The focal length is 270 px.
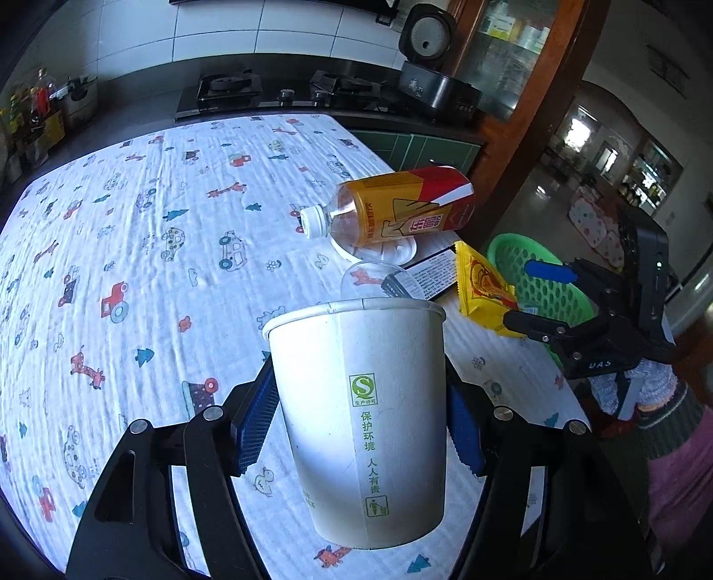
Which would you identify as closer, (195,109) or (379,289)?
(379,289)

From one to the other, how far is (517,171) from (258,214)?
1.185m

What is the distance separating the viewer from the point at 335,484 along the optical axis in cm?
7.3

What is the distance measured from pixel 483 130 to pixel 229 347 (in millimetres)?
1243

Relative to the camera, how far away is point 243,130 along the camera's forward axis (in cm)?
42.8

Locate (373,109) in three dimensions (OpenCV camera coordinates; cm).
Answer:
(4.7, -58.1, 76.0)

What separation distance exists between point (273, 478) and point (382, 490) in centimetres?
11.2

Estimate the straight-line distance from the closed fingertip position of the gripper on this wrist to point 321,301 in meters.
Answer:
0.115

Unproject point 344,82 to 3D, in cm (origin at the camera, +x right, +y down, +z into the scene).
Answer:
(-5.0, -70.7, 75.7)

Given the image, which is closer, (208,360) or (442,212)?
(208,360)

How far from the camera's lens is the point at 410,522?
0.069 m

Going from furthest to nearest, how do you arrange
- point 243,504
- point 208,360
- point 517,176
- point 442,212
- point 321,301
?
point 517,176
point 442,212
point 321,301
point 208,360
point 243,504

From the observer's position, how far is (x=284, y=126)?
1.546 feet

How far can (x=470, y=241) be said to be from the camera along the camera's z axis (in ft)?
4.439

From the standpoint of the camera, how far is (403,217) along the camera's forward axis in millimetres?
249

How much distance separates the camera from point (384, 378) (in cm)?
8.0

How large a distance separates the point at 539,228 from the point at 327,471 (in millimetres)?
3029

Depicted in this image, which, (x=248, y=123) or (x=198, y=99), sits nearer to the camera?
(x=248, y=123)

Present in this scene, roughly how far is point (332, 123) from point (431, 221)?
0.419 metres

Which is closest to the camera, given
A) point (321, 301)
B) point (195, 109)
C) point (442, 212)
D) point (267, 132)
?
point (321, 301)

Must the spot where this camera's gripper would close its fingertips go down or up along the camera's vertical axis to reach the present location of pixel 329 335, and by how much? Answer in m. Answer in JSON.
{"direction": "up", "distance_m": 0.020}

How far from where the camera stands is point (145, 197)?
0.869 feet

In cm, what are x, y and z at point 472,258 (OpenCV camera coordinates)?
(11.4, -2.9, 25.8)

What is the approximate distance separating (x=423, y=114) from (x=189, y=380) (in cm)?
106.9

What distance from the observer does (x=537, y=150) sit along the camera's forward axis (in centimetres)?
94.4

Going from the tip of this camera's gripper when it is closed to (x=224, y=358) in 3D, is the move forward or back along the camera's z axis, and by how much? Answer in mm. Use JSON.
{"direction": "forward", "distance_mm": 54}

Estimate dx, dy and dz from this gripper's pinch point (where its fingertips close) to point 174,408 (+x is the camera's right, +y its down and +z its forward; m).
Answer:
(-0.131, 0.050, 0.019)
